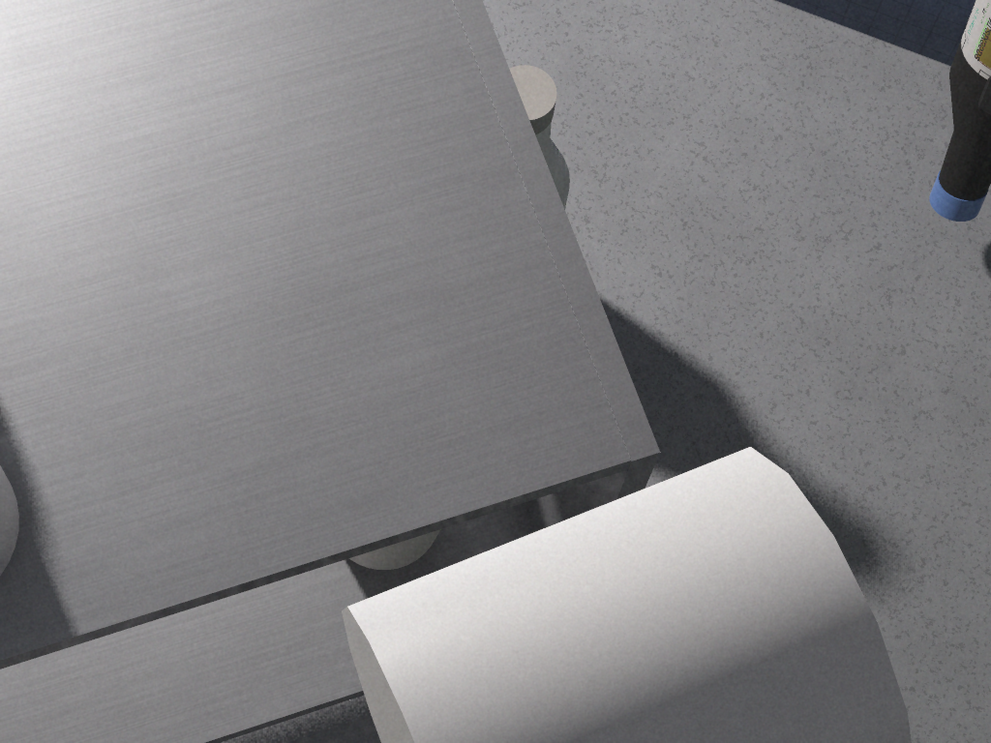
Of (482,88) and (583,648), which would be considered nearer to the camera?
(583,648)

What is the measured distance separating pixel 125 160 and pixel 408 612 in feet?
1.01

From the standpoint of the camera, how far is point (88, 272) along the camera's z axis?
67.3 centimetres

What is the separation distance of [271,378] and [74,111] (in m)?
0.12

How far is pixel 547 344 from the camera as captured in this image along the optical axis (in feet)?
2.21

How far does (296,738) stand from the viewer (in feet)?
3.50

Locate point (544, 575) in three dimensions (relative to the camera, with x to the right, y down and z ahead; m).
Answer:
(0.010, 0.044, 0.429)

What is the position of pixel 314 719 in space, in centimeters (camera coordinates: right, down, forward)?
(-9.7, 18.6, 107.0)

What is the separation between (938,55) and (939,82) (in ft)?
0.25

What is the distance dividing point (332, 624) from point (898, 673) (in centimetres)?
38.7

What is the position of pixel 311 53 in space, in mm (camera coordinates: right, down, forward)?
(-65, -112, 707)

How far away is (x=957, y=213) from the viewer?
115.2cm

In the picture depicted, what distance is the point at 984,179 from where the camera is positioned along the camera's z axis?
44.55 inches

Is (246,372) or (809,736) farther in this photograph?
(246,372)

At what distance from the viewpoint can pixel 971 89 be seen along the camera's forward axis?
3.521 ft

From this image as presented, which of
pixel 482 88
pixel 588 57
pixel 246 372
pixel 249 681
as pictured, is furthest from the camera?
pixel 588 57

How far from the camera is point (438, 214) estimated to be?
0.69m

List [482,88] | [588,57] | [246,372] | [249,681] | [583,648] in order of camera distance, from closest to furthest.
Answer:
[583,648] < [246,372] < [482,88] < [249,681] < [588,57]

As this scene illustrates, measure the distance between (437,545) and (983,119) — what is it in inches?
16.19

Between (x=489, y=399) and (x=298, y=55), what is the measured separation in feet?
0.47

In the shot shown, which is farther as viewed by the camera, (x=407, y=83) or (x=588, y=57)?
(x=588, y=57)

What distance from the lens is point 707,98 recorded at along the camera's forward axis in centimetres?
123.0

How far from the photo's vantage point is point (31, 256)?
673mm
